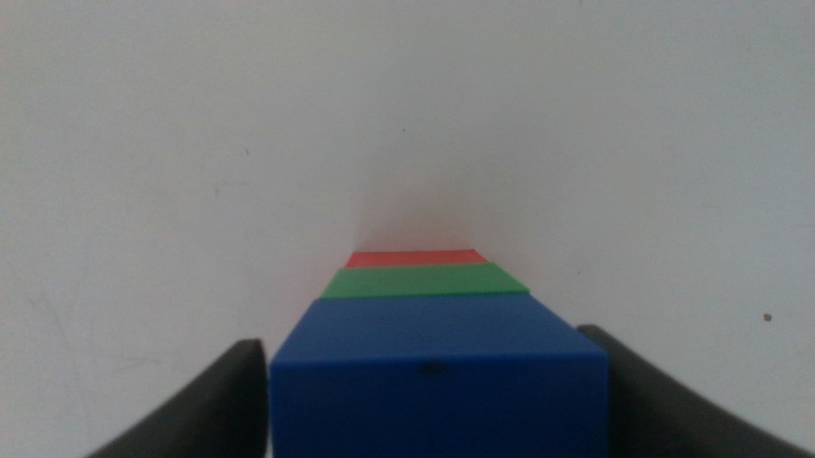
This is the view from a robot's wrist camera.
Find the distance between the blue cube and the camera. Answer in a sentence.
The range from the camera to the blue cube is 3.5 inches.

